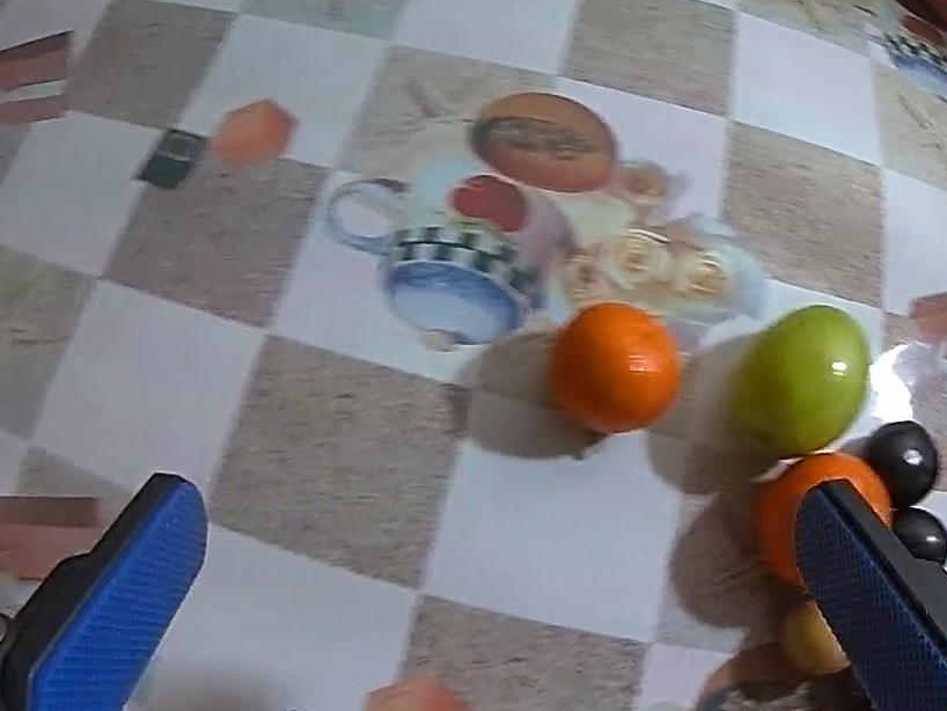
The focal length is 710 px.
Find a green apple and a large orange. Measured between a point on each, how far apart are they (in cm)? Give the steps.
Green apple: pixel (800, 383), depth ~ 18.1 cm
Large orange: pixel (613, 357), depth ~ 18.5 cm
Gap in the image plane ~ 5.4 cm
Depth gap = 18.5 - 18.1 = 0.4 cm
Distance = sqrt(gap in the image plane**2 + depth gap**2) = sqrt(5.4**2 + 0.4**2) = 5.4 cm
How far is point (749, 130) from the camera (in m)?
0.256
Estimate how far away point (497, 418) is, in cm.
20.7
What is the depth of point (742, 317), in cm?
22.5
